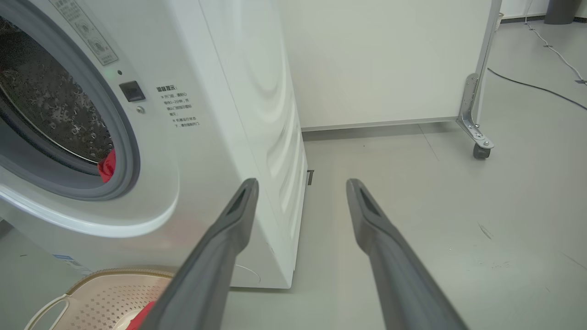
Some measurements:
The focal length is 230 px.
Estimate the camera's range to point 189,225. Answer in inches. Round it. 14 inches
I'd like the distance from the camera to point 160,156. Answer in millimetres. 290 millimetres
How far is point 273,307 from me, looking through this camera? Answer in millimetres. 474 millimetres
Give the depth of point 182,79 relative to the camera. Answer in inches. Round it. 8 inches
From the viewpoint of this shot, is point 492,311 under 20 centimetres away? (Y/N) N
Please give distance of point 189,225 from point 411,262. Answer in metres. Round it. 0.35 metres
